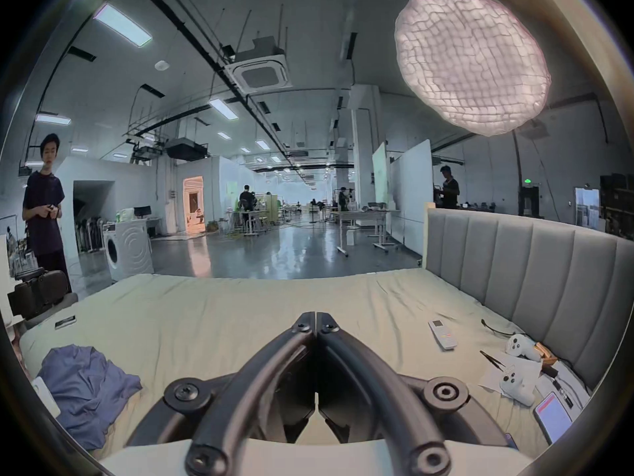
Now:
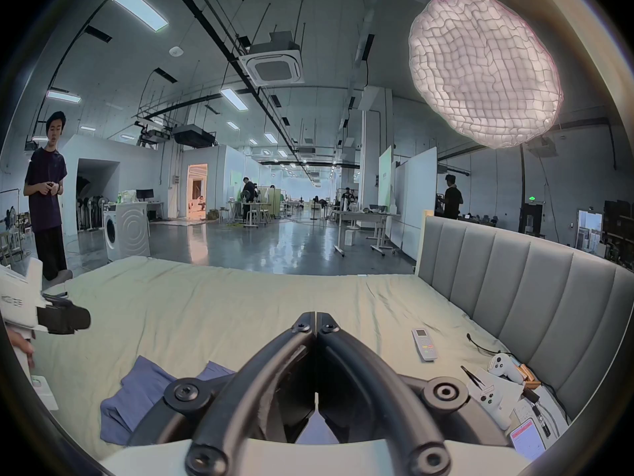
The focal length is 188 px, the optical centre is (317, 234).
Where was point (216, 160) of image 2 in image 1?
[210, 171]
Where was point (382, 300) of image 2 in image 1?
[394, 295]
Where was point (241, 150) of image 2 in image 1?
[235, 160]
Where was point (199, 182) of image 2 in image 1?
[195, 195]
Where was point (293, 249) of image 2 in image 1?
[294, 253]
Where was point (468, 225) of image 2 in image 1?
[471, 214]
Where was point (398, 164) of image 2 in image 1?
[392, 160]
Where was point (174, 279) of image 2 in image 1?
[182, 294]
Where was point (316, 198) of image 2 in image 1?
[313, 201]
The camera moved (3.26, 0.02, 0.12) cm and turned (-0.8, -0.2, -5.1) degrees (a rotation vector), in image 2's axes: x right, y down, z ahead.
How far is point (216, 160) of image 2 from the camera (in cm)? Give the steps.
In image 1: (210, 171)
Lens distortion: too large to triangulate
Depth by eye ≈ 623.8 cm
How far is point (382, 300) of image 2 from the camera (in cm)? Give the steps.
In image 1: (394, 295)
Lens distortion: too large to triangulate
Depth by eye ≈ 72.9 cm
